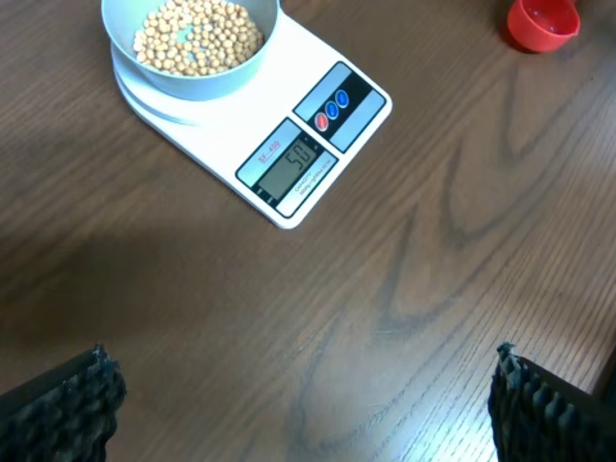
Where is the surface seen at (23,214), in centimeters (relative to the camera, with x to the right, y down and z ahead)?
(-21.7, -1.2, 31.6)

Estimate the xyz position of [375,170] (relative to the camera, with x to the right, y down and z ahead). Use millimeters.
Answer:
(58, -53, 361)

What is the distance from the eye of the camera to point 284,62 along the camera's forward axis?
13.85 inches

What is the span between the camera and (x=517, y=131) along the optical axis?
389 millimetres

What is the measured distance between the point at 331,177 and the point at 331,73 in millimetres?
94

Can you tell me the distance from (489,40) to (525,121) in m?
0.094

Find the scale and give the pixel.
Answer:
(307,141)

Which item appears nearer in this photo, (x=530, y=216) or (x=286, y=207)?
(x=286, y=207)

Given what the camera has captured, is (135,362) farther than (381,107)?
No

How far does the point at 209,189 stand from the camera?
33.9 centimetres

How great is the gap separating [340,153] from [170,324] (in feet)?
0.618

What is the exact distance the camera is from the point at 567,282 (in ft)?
1.158

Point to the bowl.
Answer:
(194, 71)

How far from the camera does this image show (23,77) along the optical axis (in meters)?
0.348

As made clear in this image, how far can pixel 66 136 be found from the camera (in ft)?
1.106

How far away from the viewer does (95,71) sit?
35.7 centimetres

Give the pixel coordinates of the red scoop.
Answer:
(542,22)

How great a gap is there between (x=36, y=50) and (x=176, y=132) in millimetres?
156

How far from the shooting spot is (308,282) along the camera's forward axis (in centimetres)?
32.7

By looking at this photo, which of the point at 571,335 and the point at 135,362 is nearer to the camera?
the point at 135,362
